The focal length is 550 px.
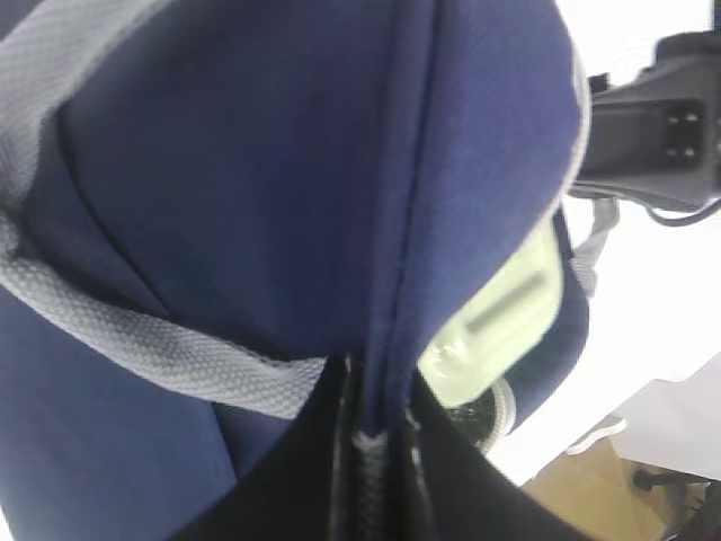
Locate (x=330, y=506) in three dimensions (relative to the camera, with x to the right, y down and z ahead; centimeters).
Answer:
(-0.4, 3.1, 6.7)

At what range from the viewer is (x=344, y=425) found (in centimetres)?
8.8

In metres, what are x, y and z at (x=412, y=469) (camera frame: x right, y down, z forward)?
(0.007, 0.030, 0.076)

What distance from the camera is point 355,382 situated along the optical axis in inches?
4.01

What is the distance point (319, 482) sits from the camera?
2.85 inches

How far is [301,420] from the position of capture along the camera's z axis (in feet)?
0.29

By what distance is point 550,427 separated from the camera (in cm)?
50.8

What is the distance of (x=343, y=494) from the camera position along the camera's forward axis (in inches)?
2.86

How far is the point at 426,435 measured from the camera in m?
0.09

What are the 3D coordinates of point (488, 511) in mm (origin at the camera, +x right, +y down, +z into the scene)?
(15, 31, 66)

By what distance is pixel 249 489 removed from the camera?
2.80 inches

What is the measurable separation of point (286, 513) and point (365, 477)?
0.84 inches

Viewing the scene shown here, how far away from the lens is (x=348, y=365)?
0.11 meters
